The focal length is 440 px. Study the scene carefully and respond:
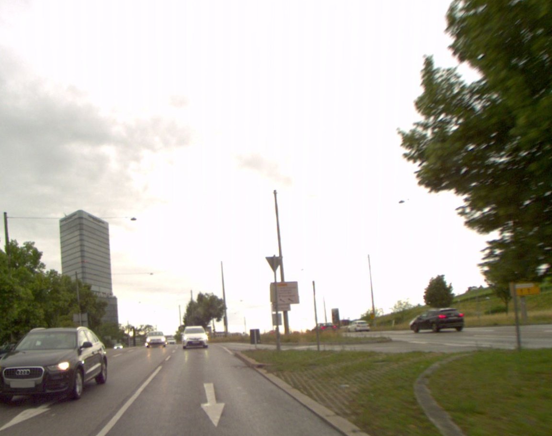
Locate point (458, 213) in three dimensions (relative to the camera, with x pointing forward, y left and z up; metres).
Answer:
(9.63, -3.41, -0.06)

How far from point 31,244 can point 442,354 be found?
32.6m

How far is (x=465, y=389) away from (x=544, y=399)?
1322mm

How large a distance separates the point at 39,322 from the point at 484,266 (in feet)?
98.9

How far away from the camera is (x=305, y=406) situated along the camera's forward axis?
25.0 feet

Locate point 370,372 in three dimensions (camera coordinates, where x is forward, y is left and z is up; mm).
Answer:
(11323, -2403, -4005)

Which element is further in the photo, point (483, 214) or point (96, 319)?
point (96, 319)

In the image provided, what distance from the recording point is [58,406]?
7945 mm

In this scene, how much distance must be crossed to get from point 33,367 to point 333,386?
21.4 feet

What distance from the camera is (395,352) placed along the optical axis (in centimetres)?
1607

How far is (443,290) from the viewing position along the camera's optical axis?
6540 cm

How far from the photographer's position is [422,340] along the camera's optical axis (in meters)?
21.3

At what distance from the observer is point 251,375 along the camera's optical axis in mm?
12368

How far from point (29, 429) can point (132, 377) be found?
23.0ft

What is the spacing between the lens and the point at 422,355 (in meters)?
14.2

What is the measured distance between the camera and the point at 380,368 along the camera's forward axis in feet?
38.9

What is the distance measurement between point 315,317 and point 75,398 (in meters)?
11.1

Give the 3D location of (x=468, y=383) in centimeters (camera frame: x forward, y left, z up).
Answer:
(858, -357, -317)

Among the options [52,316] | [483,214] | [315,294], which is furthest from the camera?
[52,316]

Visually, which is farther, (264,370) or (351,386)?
(264,370)

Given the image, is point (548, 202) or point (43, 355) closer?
point (43, 355)

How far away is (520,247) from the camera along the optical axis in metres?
9.12

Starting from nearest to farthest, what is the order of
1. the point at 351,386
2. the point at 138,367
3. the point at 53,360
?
1. the point at 53,360
2. the point at 351,386
3. the point at 138,367
